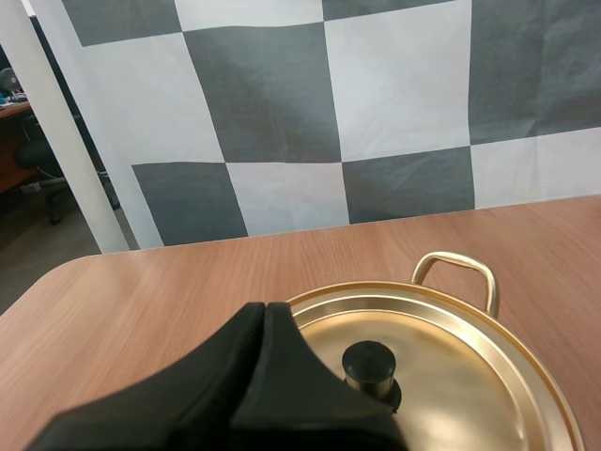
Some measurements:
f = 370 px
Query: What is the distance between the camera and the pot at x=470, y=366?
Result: 19.4 cm
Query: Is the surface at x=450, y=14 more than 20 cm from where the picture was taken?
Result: yes
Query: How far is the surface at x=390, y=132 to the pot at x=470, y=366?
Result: 30.1 cm
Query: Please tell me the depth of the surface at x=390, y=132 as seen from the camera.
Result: 43.1 cm
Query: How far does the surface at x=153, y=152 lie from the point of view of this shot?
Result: 48.9 cm
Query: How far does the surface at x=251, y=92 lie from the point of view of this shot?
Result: 42.5 cm
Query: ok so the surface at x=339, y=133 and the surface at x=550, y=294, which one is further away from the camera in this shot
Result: the surface at x=339, y=133
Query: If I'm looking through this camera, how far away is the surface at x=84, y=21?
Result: 41.7 cm
